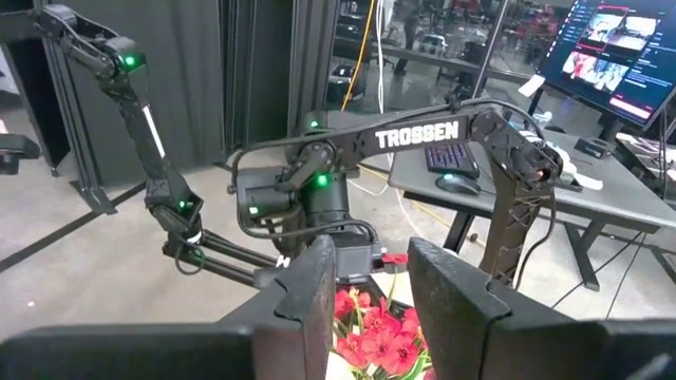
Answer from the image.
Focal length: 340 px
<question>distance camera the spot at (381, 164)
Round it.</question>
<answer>~298 centimetres</answer>
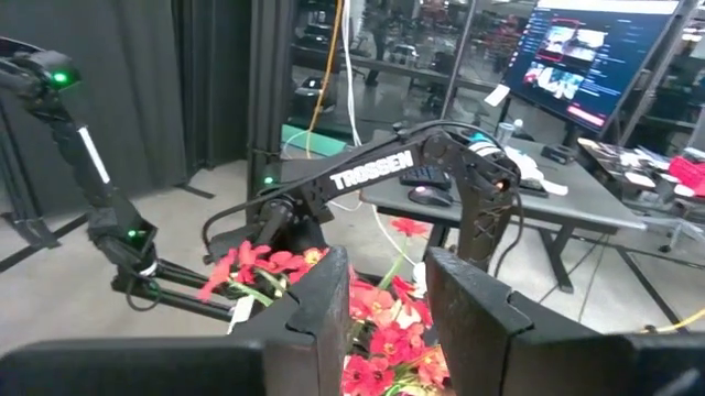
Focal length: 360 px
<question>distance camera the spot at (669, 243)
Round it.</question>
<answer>~289 centimetres</answer>
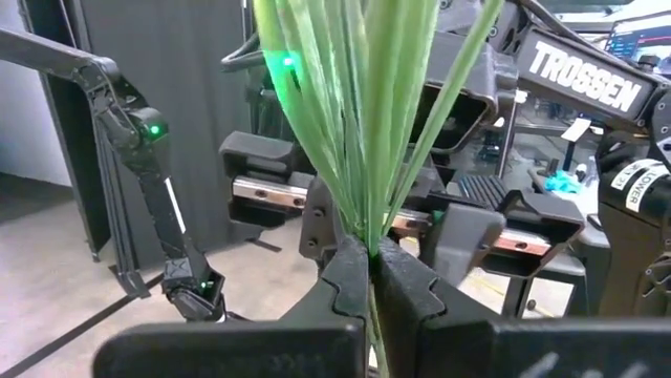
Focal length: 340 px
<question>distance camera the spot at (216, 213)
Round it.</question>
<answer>~226 centimetres</answer>
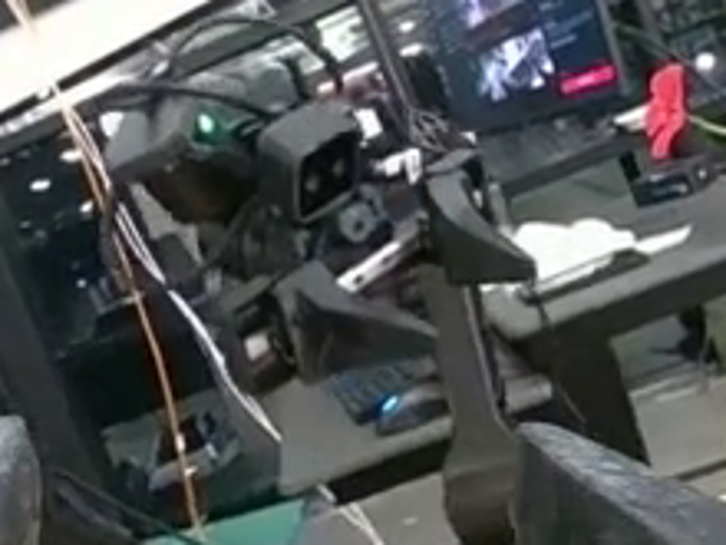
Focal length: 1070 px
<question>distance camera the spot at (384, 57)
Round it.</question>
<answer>~377 centimetres</answer>
